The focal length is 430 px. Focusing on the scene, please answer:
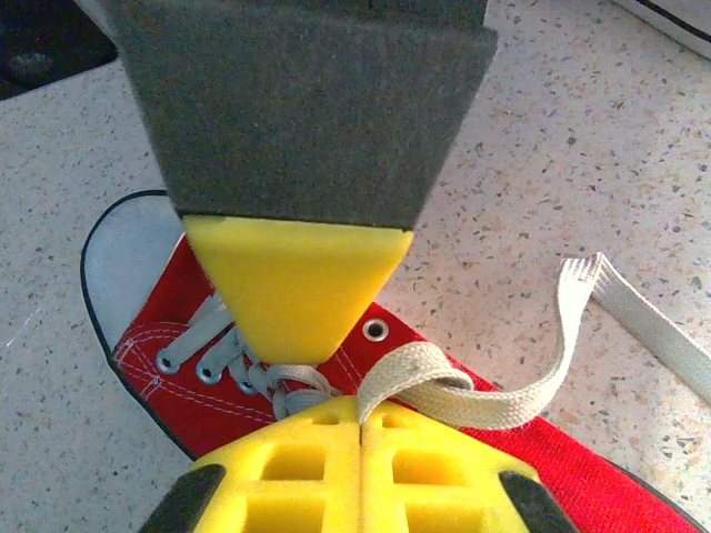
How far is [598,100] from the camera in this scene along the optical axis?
0.180 metres

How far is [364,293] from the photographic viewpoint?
7.3 cm

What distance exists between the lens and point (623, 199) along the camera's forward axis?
0.539ft

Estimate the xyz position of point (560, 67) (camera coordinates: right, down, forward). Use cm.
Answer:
(9.1, -8.8, 18.9)

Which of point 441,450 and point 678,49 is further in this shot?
point 678,49

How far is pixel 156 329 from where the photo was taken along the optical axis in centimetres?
15.4

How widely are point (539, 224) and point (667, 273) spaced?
0.046 m

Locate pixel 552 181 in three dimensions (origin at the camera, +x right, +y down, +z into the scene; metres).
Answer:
(0.080, -0.034, 0.174)

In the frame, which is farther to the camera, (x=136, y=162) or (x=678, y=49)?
(x=136, y=162)

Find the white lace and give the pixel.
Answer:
(522,405)

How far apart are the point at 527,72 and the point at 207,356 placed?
0.180 m

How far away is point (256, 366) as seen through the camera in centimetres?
12.9

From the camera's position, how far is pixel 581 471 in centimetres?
10.2

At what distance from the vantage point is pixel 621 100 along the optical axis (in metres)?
0.177

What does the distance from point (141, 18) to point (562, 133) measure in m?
0.177

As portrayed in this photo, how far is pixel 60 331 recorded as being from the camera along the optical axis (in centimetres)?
21.6

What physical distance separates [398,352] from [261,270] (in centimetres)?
3.4
